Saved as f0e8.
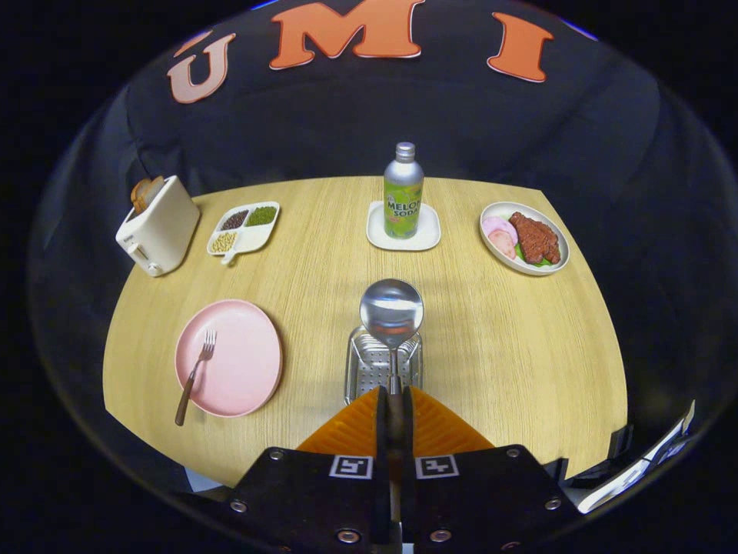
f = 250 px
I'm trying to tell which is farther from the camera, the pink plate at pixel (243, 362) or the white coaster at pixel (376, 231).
It would be the white coaster.
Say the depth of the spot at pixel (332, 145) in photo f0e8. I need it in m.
0.60 m, roughly.
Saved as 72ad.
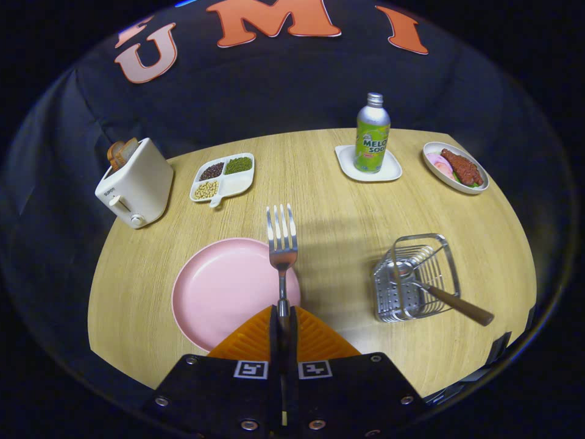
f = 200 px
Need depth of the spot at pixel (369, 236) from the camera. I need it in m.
The depth is 0.31 m.
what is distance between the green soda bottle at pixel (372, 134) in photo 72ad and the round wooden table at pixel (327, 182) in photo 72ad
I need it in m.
Roughly 0.14 m.
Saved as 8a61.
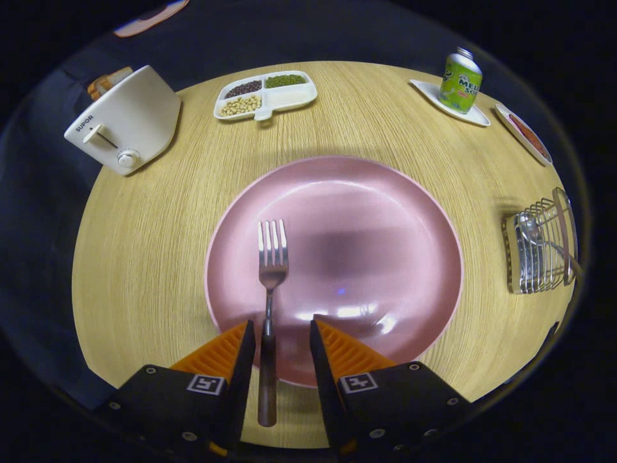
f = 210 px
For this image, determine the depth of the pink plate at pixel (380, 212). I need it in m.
It's about 0.18 m away.
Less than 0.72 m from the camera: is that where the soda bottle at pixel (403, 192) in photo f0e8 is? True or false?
true
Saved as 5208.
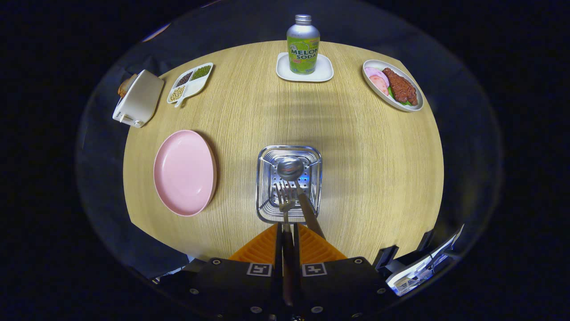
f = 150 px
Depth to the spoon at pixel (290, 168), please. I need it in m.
The camera is 0.26 m from the spoon at pixel (290, 168).
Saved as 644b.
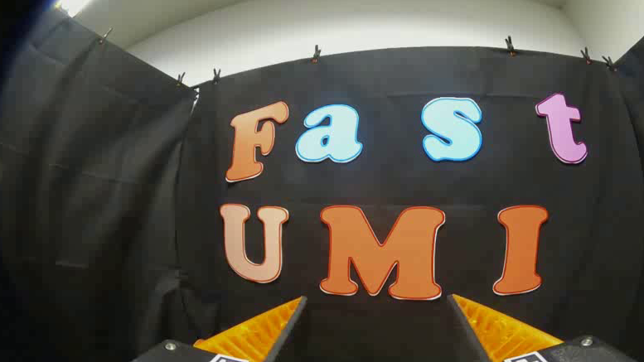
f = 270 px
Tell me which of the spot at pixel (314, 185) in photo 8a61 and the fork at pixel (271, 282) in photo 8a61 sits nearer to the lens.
Should be the fork at pixel (271, 282) in photo 8a61.
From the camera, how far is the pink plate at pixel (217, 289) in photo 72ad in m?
Looks like 0.28 m.
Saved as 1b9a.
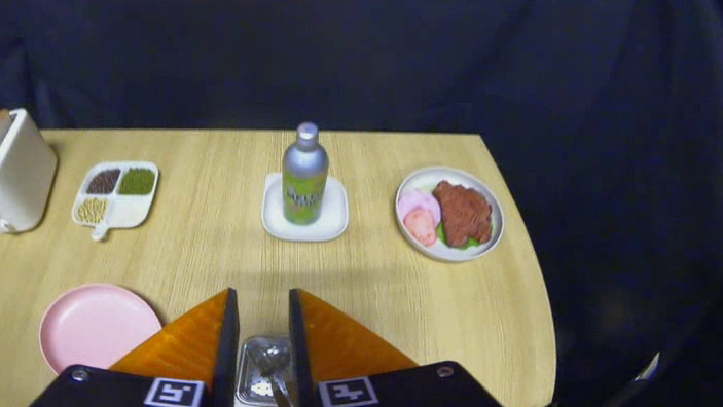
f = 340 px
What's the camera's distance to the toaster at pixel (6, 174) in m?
The camera is 0.30 m from the toaster at pixel (6, 174).
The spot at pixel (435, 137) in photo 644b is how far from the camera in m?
It's about 0.73 m away.
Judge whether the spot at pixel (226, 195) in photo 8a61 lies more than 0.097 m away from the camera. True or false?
true
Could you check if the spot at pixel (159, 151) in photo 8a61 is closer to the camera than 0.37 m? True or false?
true
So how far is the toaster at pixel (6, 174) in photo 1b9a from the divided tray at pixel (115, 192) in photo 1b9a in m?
~0.21 m
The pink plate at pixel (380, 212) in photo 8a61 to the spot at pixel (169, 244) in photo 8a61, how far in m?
Best guess: 0.22 m.
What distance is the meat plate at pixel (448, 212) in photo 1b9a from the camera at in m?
I'd say 0.55 m.
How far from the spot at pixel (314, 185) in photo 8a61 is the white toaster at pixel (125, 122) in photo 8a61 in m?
About 0.26 m, straight-line.
